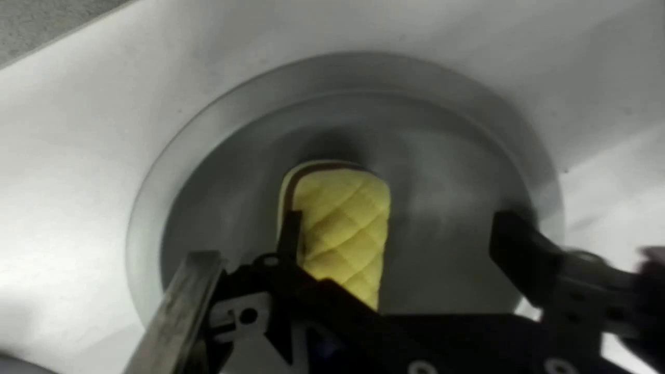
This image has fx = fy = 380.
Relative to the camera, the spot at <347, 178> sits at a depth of 14 cm.
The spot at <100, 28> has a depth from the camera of 11 cm.
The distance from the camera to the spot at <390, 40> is 12 cm.
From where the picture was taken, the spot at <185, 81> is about 12 cm away.
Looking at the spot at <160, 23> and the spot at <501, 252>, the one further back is the spot at <501, 252>.
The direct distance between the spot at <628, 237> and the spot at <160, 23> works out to 19 cm.
